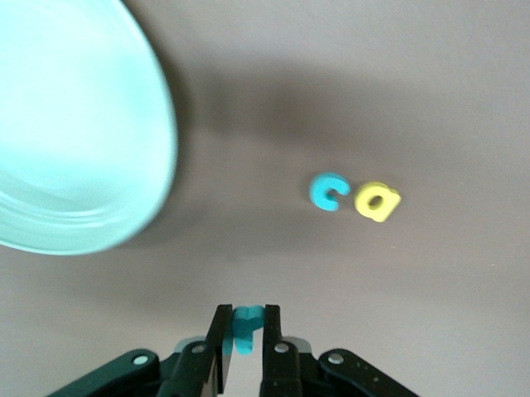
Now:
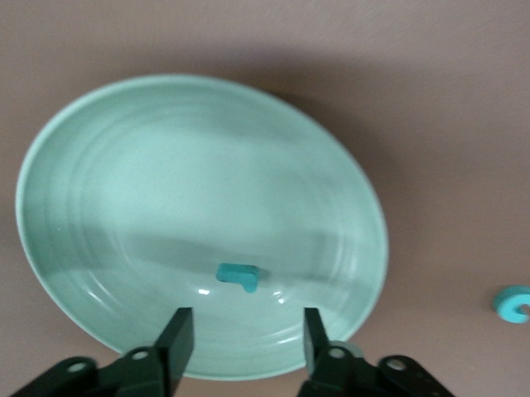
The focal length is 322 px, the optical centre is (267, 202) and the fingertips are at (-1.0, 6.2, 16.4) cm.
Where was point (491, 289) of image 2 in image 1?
[304, 178]
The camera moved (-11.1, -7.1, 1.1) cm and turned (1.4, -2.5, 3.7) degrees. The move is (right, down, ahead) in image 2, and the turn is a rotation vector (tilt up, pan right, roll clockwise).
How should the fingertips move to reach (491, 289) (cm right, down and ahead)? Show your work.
Match in image 1: (304, 178)
Lens distortion: small
Without the rotation = (304, 178) rotated by (-1.4, 2.5, -3.7) degrees = (317, 183)
Parallax in x = 317 - 491 = -174 px
Pixels from centre = 317 - 267 = 50 px
Depth = (focal length * move right - pixels from centre * move ahead) / parallax = (322 * (-11.1) - 50 * 1.1) / (-174) = (-3574.2 - 55) / (-174) = -3629.2 / (-174) = 20.9 cm
Right of the camera ~ 14.7 cm
Down from the camera ~ 5.7 cm
Offset = (right, down, depth) - fingertips = (14.7, 5.7, 20.9) - (-1.0, 6.2, 16.4) = (15.7, -0.5, 4.5) cm
Between the fingers? no
